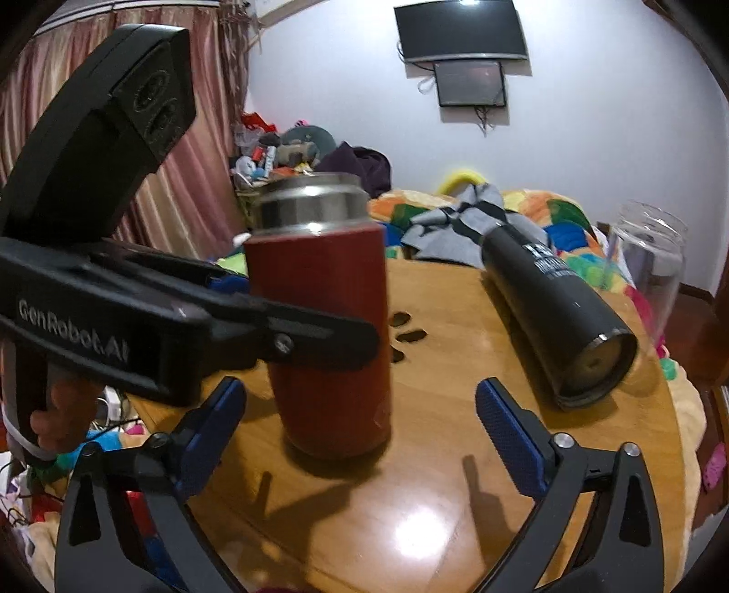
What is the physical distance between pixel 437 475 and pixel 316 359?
9.5 cm

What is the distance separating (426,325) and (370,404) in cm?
13.2

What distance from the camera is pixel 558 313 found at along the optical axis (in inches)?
5.46

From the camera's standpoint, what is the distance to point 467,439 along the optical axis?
13.5 centimetres

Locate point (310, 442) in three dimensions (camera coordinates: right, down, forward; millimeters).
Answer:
(-22, 64, 118)

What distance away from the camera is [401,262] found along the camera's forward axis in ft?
1.19

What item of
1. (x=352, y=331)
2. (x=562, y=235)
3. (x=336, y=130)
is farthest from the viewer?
(x=336, y=130)

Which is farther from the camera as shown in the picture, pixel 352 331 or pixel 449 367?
pixel 449 367

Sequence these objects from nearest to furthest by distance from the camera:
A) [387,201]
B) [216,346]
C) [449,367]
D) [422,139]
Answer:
[216,346] → [449,367] → [387,201] → [422,139]

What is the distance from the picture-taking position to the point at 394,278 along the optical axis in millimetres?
322

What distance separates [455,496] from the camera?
0.354 feet

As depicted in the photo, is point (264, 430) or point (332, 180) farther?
point (264, 430)

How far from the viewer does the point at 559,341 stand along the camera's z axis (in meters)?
0.13

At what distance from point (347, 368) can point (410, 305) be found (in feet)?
0.59

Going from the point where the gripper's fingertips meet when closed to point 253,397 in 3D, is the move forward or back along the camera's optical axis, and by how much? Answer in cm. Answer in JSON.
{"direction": "forward", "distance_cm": 5.5}

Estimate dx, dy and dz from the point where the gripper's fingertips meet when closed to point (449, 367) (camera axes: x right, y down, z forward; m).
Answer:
(0.063, 0.009, 0.057)

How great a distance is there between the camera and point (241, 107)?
5.778ft

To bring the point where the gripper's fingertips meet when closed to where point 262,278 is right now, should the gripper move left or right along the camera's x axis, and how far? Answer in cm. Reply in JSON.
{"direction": "left", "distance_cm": 3.5}

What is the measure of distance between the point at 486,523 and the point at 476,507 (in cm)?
1.1

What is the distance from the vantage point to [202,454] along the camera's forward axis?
2.73 inches

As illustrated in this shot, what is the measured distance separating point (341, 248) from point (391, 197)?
885 mm

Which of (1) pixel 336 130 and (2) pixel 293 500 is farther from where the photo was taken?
(1) pixel 336 130

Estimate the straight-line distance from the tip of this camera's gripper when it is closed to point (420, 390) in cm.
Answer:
6.3

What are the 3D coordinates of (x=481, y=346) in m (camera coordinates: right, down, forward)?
(0.095, 0.034, 0.200)

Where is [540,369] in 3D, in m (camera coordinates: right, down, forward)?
(0.131, 0.048, 0.167)

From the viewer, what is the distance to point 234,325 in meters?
0.06

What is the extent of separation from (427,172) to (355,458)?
1.84 meters
